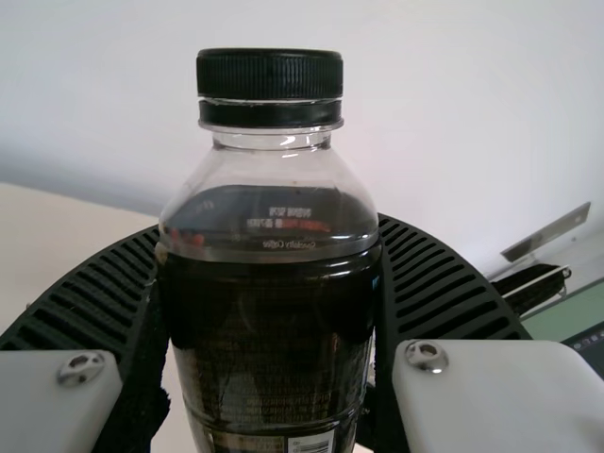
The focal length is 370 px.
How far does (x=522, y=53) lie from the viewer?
27.30 inches

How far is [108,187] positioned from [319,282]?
69.6cm

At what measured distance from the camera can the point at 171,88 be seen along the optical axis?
1.843ft

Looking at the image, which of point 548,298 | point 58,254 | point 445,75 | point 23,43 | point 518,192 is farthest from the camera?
point 548,298

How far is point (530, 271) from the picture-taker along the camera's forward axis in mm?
1345

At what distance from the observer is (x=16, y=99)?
49.4cm

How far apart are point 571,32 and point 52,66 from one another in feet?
2.883

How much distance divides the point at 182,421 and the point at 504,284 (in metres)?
1.247

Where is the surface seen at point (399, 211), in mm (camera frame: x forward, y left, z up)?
(1000, -265, 23)

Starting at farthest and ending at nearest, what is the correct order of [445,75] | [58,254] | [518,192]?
[518,192] > [445,75] > [58,254]

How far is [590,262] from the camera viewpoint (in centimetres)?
151.0

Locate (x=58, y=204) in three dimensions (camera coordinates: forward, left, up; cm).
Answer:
(59.0, 39.4, 2.6)

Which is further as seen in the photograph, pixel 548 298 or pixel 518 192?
pixel 548 298

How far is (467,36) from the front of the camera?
63.7 cm

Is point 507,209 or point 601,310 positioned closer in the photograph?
point 507,209

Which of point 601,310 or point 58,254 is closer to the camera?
point 58,254

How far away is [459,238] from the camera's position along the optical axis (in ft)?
4.095

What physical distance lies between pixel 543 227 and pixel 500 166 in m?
0.559

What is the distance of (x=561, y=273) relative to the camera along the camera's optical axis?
129.2cm

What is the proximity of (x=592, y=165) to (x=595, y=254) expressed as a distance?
1.885ft

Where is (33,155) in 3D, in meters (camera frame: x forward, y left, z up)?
(0.568, 0.419, 0.101)

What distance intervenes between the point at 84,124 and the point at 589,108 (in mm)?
1101

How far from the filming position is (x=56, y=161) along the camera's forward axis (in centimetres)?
59.2
